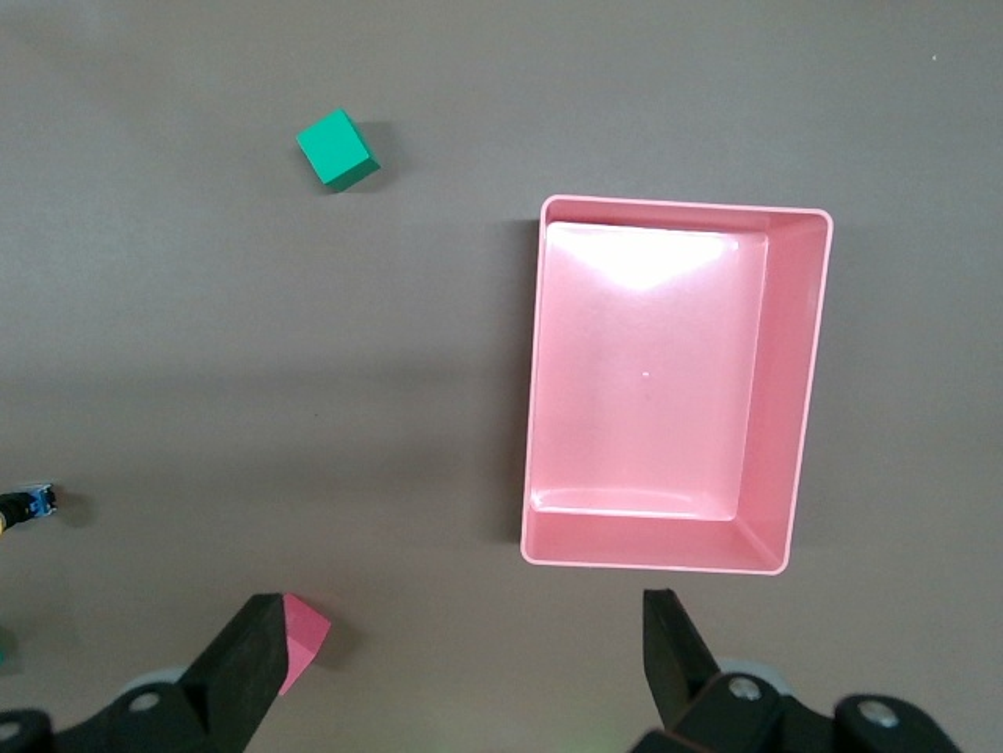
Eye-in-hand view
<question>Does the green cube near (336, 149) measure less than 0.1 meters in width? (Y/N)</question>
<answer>Y</answer>
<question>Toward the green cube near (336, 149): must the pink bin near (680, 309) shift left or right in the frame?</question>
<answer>left</answer>
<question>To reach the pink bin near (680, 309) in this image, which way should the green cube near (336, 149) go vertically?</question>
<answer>down</answer>
